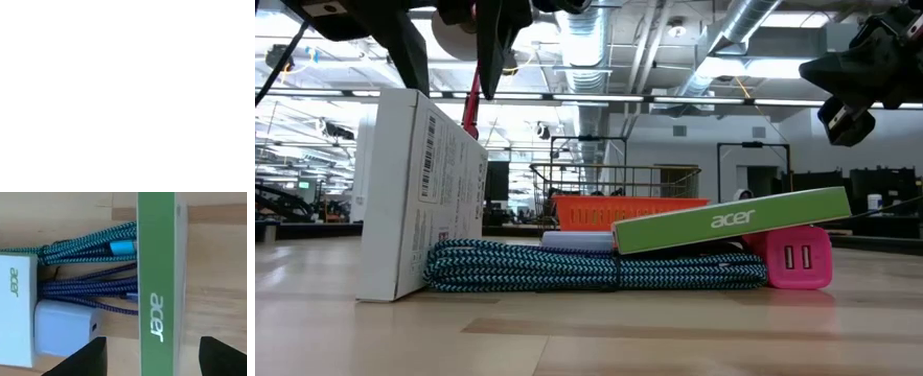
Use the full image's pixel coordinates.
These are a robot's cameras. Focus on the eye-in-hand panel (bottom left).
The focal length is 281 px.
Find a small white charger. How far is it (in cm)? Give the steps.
Position in the image: (60, 328)
Endpoints: (35, 326), (99, 332)
Span in pixels = sqrt((99 - 35)**2 + (332 - 326)**2) = 64 px
Physical span ~ 4.9 cm
Depth = focal length * physical span / span in pixels = 281 * 4.9 / 64 = 21.5 cm
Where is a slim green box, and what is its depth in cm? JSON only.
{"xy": [156, 298], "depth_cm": 12.6}
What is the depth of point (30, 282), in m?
0.199
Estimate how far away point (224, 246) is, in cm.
20.2
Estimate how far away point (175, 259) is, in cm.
12.2
